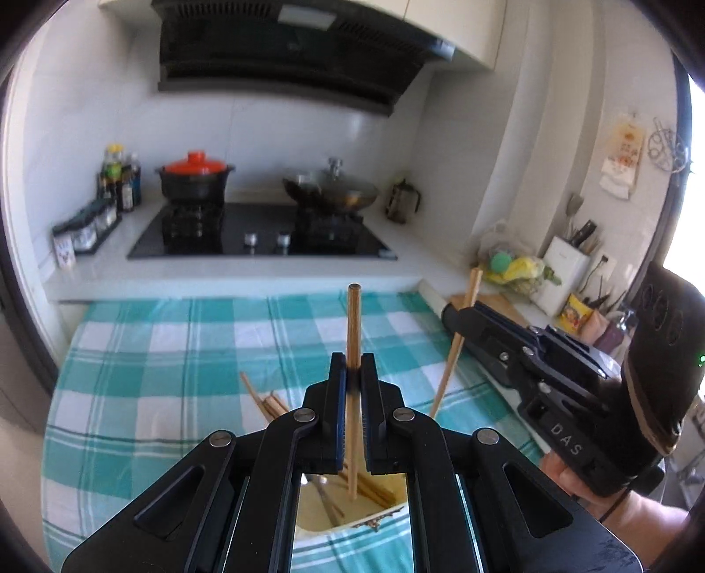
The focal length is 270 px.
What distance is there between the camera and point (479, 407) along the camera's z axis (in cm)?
46.0

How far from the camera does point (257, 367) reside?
17.23 inches

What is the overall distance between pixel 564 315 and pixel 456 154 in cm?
69.6

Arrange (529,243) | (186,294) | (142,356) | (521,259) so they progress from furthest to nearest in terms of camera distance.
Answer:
1. (529,243)
2. (521,259)
3. (186,294)
4. (142,356)

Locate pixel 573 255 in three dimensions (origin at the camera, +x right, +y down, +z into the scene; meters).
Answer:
(0.717, -0.116, 0.651)

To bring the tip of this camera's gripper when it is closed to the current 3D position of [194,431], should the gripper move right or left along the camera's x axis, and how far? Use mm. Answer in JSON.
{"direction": "left", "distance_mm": 223}

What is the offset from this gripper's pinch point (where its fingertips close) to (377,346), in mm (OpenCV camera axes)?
(57, 77, 425)

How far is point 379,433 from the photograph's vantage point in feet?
0.242

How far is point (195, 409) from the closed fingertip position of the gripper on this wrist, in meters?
0.341

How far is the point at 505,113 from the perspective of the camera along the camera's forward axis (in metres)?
0.627

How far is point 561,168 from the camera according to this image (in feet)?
2.083

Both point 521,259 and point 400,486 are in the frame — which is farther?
point 521,259

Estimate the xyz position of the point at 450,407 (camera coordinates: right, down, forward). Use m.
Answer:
(0.186, 0.215, 0.450)

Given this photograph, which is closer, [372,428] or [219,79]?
[372,428]

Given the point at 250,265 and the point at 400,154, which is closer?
the point at 250,265

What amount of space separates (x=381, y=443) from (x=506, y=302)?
784 mm

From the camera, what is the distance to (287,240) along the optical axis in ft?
2.275

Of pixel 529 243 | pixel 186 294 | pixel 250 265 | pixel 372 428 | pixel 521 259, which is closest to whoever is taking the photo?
pixel 372 428

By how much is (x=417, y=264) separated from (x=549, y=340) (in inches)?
27.39

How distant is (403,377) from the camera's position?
0.497 metres

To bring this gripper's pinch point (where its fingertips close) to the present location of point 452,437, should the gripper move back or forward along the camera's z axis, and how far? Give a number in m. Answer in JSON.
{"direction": "back", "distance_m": 0.060}

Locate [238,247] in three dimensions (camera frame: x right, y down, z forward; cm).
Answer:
(-28.5, -11.2, 64.5)

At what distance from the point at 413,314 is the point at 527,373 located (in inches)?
22.87

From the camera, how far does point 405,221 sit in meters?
1.149

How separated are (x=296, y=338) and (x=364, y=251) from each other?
0.375 meters

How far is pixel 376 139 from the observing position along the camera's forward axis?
1.020m

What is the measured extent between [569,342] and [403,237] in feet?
2.909
